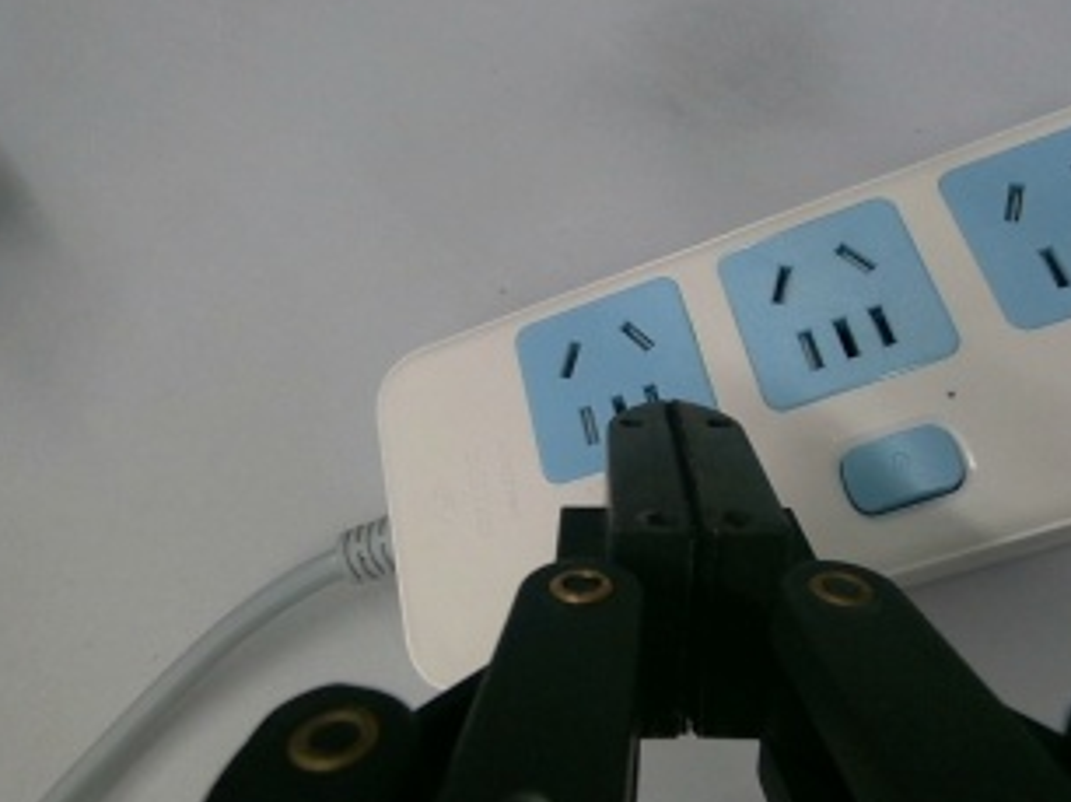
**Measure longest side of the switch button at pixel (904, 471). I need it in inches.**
0.7 inches

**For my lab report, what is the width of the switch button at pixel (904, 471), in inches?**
0.4 inches

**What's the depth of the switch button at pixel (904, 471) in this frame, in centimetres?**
12.2 centimetres

